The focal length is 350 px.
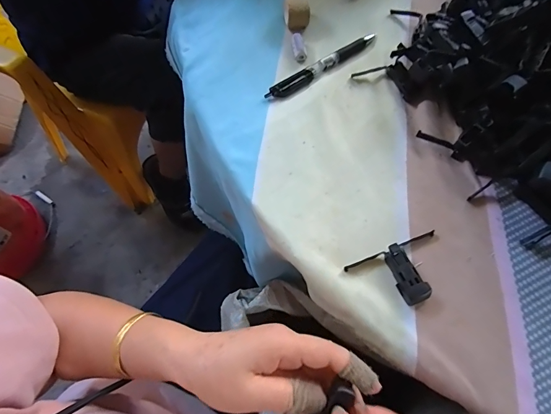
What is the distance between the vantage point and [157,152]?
0.934 m

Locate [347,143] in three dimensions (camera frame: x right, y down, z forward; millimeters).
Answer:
(71, -62, 344)

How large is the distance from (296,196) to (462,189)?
0.151 metres

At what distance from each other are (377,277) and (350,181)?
9.1 centimetres

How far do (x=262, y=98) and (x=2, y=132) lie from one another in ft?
4.722

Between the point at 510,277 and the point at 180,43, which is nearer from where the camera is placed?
the point at 510,277

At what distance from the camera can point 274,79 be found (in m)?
0.373

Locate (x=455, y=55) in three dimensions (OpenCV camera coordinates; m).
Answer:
(0.167, -0.141, 0.326)

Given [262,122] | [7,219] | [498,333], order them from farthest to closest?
[7,219]
[262,122]
[498,333]

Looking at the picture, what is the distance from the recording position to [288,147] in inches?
13.38

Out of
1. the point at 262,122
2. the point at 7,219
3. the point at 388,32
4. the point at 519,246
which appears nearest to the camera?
the point at 519,246

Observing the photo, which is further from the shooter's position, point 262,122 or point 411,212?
point 262,122

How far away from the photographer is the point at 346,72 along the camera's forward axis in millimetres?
380

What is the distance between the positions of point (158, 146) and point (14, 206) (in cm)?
55.3

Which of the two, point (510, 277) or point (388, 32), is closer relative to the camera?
point (510, 277)

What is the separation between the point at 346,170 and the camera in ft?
1.089

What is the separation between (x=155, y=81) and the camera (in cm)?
66.3

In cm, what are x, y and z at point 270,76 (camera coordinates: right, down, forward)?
(-0.5, -14.1, 37.8)

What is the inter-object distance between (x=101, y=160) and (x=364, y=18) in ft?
2.965

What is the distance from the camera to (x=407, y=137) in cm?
34.3

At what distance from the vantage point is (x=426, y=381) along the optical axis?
26.5cm

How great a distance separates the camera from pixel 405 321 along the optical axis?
0.272 m

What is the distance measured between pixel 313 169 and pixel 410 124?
0.111 m
